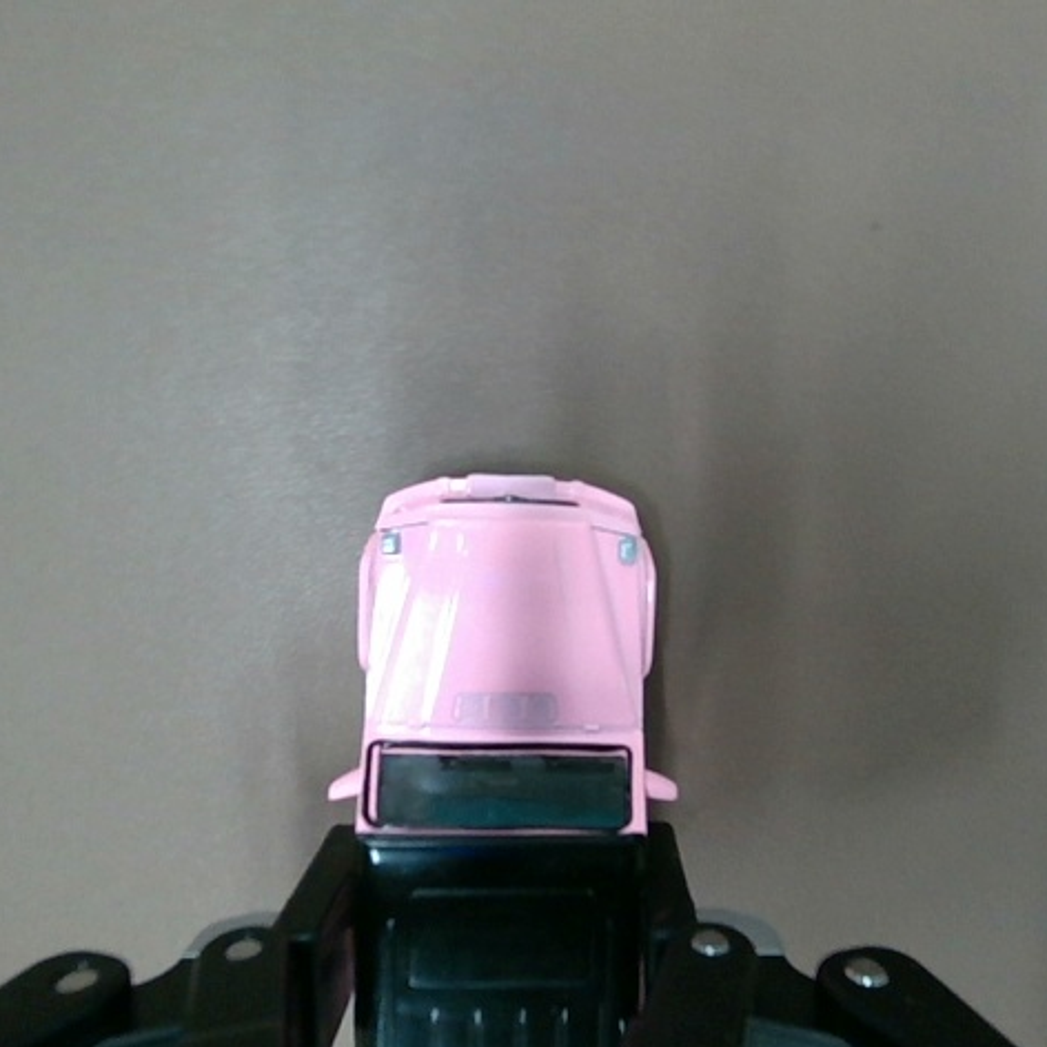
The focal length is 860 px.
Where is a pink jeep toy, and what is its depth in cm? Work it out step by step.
Pixel: (504, 586)
Edges: (502, 475), (502, 830)
Size in pixels = 830 - 475 = 355 px
Real size ≈ 5.5 cm
Distance = focal length * real size / size in pixels = 860 * 5.5 / 355 = 13.3 cm
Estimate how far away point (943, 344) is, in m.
0.162
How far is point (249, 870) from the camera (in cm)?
17.1
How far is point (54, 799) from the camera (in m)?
0.168
